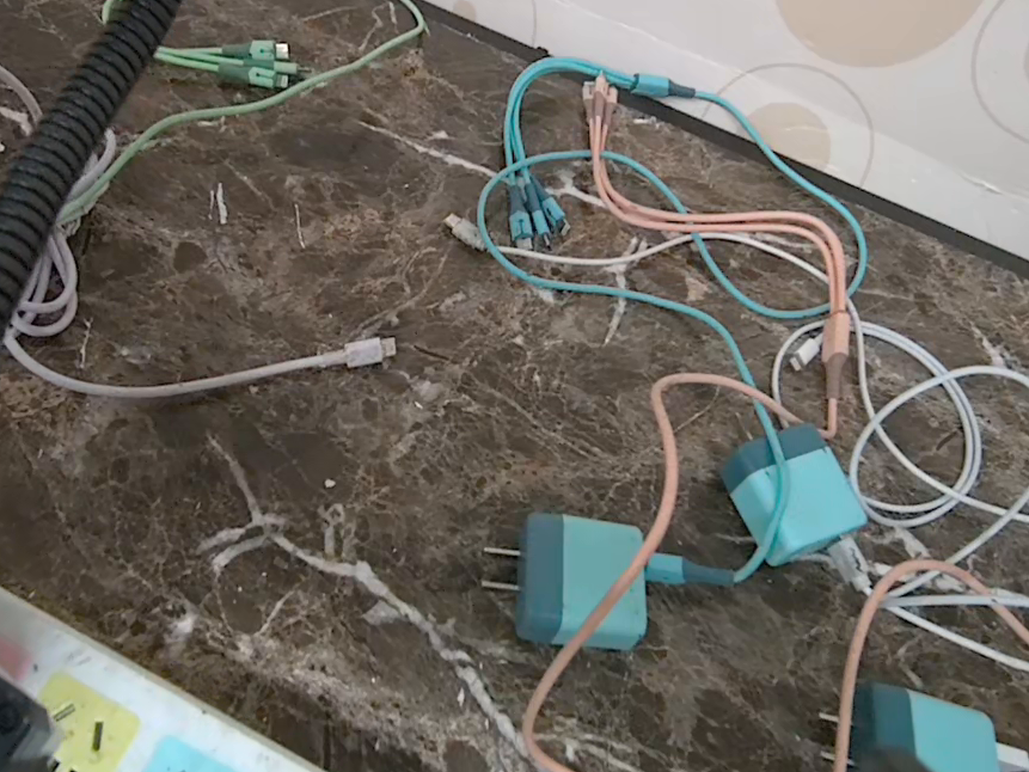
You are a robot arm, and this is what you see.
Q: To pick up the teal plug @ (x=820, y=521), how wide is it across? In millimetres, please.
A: My estimate is 46 mm.
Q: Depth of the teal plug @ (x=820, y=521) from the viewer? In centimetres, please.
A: Roughly 32.2 cm from the viewpoint.
